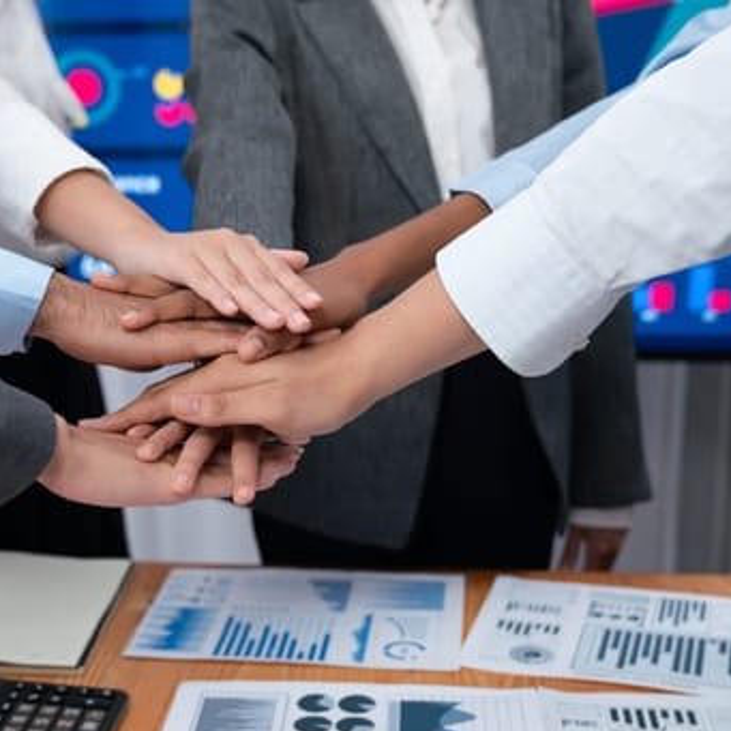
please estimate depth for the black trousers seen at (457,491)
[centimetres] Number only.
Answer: 177.5
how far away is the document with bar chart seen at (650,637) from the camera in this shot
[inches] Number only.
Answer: 56.6
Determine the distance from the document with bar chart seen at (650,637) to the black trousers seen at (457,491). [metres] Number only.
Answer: 0.368
